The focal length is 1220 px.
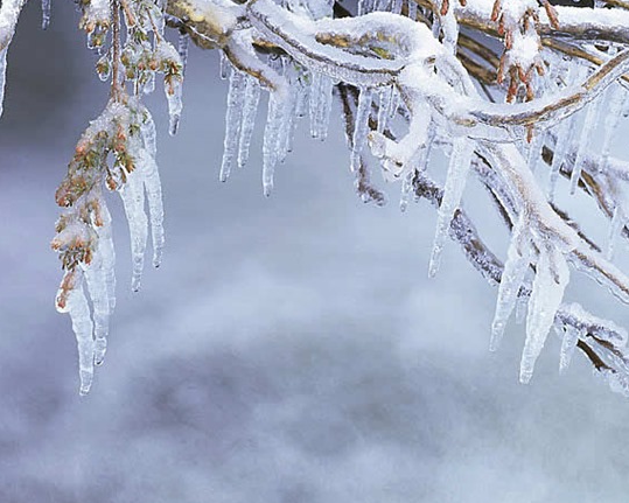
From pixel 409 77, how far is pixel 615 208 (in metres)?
1.22

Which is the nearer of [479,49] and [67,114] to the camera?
[479,49]

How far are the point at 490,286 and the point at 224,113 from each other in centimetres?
142

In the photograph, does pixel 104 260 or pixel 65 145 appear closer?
pixel 104 260

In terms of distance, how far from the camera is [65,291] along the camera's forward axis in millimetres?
2547

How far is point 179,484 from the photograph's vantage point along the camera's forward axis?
12.3 feet

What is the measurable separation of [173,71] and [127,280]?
177 centimetres

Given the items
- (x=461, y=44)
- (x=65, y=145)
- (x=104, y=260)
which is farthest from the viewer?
(x=65, y=145)

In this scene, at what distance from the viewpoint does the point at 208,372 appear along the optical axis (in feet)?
13.5

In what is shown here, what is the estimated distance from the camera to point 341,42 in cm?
302

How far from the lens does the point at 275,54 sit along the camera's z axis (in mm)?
3870

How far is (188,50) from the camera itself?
212 inches

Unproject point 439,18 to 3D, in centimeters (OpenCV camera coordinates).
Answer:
(30, -57, 307)

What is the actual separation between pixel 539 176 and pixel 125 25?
2.17 metres

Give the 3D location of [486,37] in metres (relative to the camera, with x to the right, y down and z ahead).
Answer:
(0.73, -0.91, 5.38)

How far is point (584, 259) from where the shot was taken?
9.45ft

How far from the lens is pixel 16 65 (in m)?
5.08

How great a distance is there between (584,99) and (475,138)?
0.35 metres

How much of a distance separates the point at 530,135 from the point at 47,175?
2523 mm

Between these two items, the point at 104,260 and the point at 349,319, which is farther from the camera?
the point at 349,319

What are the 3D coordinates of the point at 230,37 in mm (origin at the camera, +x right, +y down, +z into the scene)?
(-221, -557, 3224)

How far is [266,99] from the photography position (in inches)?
213

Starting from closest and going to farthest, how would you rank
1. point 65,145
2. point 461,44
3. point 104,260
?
point 104,260, point 461,44, point 65,145
